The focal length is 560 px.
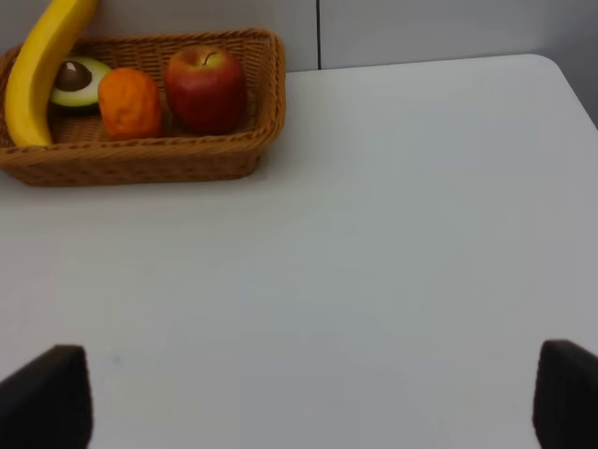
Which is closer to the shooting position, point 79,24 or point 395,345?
point 395,345

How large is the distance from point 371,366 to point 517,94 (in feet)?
1.244

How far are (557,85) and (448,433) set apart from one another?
43.5cm

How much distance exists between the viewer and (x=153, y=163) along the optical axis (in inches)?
20.35

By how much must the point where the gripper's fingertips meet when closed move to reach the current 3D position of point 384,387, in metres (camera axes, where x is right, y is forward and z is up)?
(0.056, 0.274, -0.081)

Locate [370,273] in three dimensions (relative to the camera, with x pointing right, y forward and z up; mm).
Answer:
(60, 463, -38)

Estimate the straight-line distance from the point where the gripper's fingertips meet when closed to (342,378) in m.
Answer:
0.292

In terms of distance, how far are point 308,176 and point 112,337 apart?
23.4 centimetres

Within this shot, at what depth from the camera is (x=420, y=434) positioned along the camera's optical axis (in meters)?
0.371

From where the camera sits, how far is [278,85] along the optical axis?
0.541 meters

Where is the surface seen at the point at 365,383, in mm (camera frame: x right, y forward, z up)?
(48, 397, -109)

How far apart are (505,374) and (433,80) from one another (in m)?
0.372

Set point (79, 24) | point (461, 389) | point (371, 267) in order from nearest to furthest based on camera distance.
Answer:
point (461, 389) → point (371, 267) → point (79, 24)

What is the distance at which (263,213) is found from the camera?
519 mm

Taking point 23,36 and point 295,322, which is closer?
point 295,322

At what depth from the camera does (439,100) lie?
625 mm

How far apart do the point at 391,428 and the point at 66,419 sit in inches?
11.92

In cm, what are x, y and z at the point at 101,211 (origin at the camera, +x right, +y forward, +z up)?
(-18.4, 53.2, 1.5)

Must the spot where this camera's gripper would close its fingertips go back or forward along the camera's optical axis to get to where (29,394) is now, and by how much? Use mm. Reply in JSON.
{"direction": "back", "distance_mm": 25}

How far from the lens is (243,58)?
61.8cm

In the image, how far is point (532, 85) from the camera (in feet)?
2.079

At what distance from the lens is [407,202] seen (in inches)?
20.38

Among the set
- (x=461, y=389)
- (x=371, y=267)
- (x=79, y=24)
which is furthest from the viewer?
(x=79, y=24)

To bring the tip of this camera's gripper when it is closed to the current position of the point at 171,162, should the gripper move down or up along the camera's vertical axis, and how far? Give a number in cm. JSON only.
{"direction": "up", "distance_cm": 9.1}

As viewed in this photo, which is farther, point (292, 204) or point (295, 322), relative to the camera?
point (292, 204)

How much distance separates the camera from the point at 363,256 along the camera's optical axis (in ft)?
1.562

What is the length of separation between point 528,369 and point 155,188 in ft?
1.193
